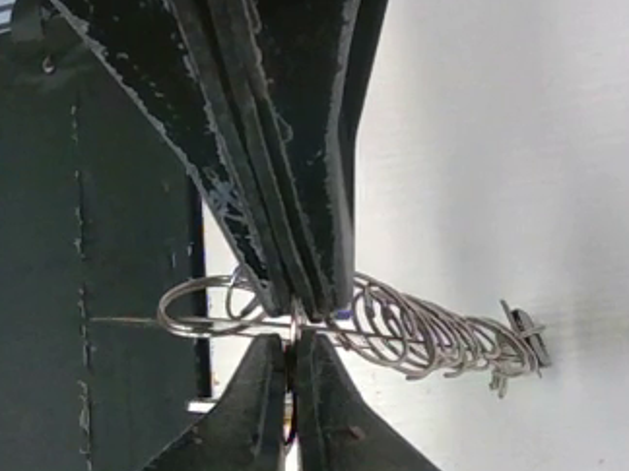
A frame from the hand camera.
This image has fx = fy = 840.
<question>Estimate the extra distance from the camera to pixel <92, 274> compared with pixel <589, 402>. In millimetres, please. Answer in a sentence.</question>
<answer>The additional distance from the camera to pixel <92, 274>, beyond pixel <589, 402>, is 81 mm.</answer>
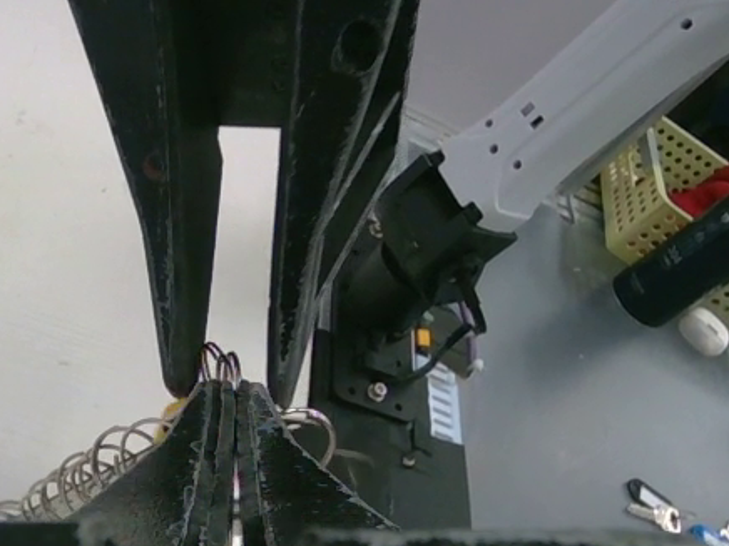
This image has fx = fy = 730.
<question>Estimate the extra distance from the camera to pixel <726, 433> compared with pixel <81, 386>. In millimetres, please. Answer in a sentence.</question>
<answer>The additional distance from the camera to pixel <726, 433>, beyond pixel <81, 386>, is 343 mm.</answer>
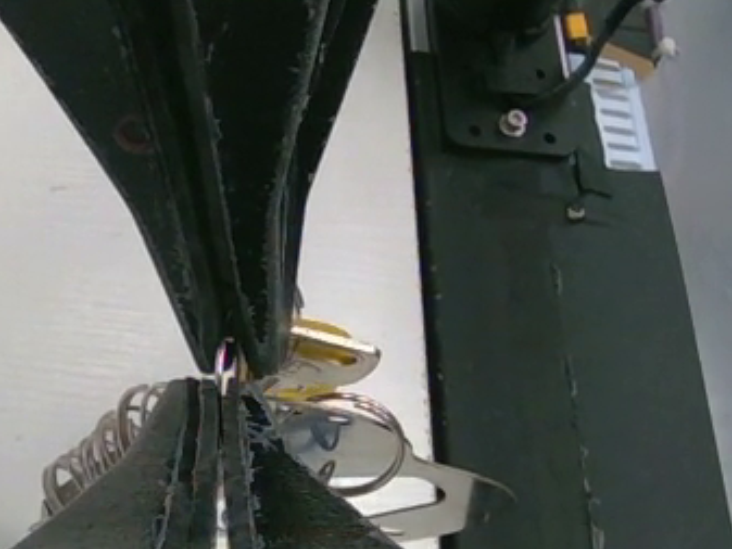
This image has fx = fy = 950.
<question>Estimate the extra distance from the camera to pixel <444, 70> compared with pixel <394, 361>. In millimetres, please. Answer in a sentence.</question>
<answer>The additional distance from the camera to pixel <444, 70>, beyond pixel <394, 361>, is 73 mm.</answer>
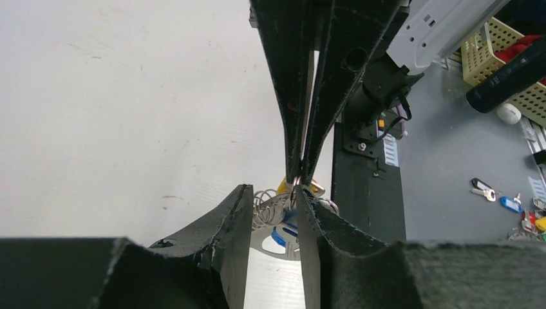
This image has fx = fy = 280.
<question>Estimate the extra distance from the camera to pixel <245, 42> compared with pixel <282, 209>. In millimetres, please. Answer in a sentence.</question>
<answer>The additional distance from the camera to pixel <245, 42>, beyond pixel <282, 209>, is 381 mm.</answer>
